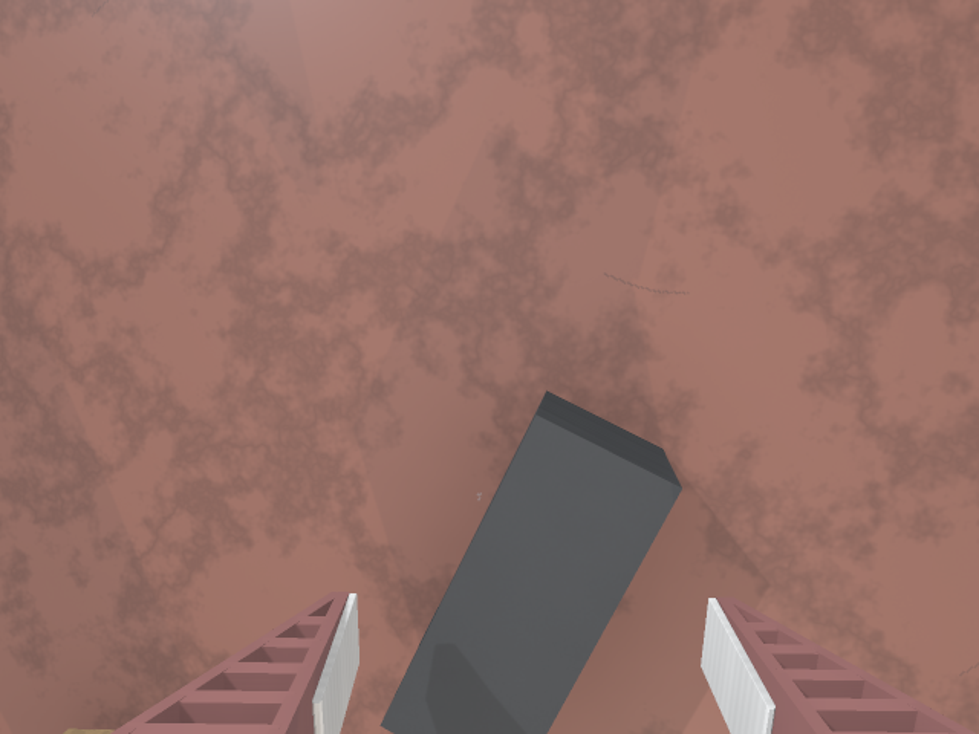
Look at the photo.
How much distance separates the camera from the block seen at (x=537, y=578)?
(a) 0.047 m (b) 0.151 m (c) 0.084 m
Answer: b
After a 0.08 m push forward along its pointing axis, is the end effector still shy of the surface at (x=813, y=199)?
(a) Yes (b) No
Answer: b
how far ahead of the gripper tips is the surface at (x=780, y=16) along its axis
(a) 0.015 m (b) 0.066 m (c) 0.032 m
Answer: b
